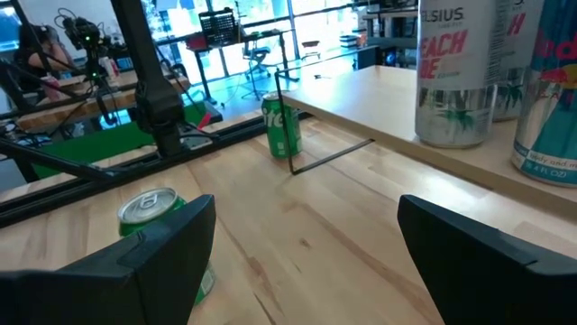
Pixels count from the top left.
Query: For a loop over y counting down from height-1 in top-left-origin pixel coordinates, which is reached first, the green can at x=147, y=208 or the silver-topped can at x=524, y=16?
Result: the green can
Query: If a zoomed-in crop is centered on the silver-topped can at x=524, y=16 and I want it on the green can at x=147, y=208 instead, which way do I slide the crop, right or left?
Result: left
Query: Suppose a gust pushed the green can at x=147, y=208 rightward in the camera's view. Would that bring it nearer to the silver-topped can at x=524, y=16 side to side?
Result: yes
